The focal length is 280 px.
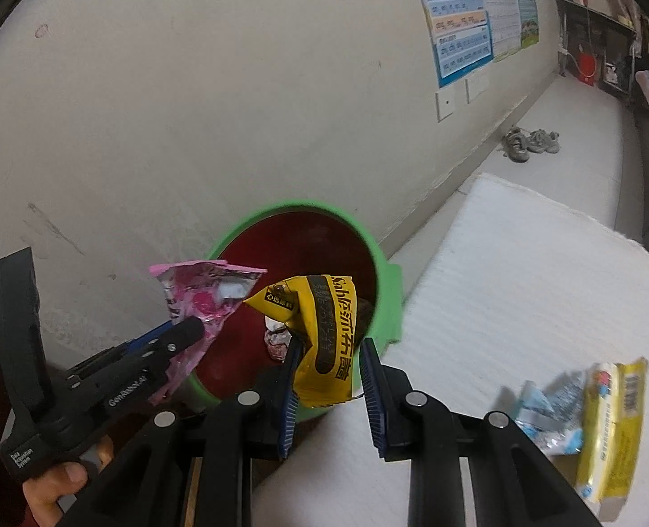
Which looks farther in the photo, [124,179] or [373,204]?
[373,204]

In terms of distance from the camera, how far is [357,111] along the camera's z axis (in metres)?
0.466

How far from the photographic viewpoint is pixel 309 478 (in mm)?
180

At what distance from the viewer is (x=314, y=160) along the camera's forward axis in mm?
474

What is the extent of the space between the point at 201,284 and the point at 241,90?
0.995 feet

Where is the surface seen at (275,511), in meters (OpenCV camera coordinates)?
(-0.045, 0.217, 0.167)

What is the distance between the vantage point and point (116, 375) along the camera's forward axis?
0.094m

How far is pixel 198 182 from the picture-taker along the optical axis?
14.37 inches

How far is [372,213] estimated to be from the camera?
25.88 inches

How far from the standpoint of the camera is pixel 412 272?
75.1 centimetres

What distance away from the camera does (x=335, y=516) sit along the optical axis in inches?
6.08

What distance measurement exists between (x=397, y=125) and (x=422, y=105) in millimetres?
103

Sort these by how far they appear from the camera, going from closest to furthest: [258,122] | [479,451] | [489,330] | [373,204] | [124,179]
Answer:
[479,451]
[489,330]
[124,179]
[258,122]
[373,204]

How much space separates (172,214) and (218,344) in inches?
7.93

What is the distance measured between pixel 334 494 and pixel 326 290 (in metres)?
0.184

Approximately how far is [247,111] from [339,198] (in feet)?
0.893

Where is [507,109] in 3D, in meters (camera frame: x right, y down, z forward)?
(0.775, -0.676, 0.854)

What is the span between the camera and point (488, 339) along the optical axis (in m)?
0.198

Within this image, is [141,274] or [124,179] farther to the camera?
[141,274]

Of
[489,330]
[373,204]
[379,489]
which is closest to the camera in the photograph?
[379,489]

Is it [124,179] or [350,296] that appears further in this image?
[124,179]

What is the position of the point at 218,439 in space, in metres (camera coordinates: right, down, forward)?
(-0.027, 0.045, 0.057)

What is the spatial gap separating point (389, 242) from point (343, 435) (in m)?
0.619
